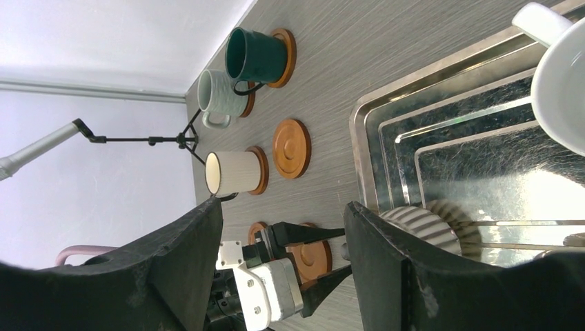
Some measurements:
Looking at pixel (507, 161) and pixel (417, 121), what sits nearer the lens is pixel (507, 161).
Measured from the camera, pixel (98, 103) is 986 mm away.
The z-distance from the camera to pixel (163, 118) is 1094 mm.
